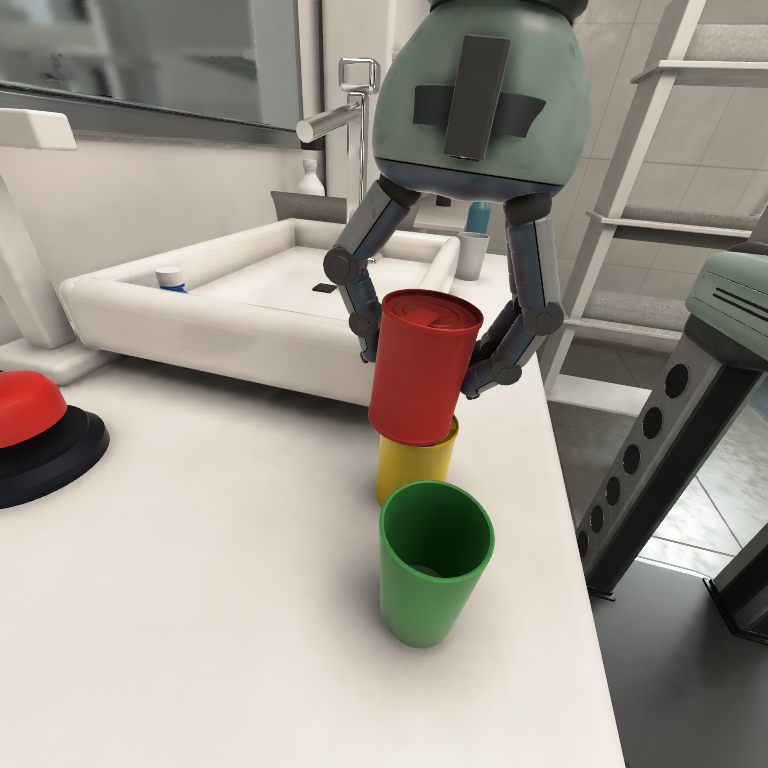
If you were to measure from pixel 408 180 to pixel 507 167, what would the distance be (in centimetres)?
4.2

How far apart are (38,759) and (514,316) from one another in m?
0.299

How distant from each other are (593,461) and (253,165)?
176.2 centimetres

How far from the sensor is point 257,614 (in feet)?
0.656

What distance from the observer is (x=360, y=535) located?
0.245 metres

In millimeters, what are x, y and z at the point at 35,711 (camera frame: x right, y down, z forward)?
(-161, 151, 161)

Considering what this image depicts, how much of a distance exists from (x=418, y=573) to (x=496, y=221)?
109.26 inches

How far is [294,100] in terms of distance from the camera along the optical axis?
883 mm

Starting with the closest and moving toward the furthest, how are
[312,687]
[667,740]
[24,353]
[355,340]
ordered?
[312,687] → [355,340] → [24,353] → [667,740]

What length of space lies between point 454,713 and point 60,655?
201 mm

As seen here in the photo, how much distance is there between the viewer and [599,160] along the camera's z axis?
217.9 centimetres

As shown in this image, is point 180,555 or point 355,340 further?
point 355,340

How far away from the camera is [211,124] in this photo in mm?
652

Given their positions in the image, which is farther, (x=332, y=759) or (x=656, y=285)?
(x=656, y=285)

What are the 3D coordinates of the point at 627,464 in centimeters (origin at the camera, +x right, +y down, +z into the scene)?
(52.5, 17.3, 75.3)

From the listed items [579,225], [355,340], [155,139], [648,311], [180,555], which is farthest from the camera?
[579,225]

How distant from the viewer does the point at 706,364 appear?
22.70 inches

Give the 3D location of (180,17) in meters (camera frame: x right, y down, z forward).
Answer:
(-0.319, -0.574, 0.547)

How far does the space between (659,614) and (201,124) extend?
4.713 feet

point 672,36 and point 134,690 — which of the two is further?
point 672,36

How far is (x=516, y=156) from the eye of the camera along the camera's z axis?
5.26 inches

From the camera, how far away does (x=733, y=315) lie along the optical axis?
1.388ft

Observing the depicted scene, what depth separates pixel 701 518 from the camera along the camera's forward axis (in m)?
1.407
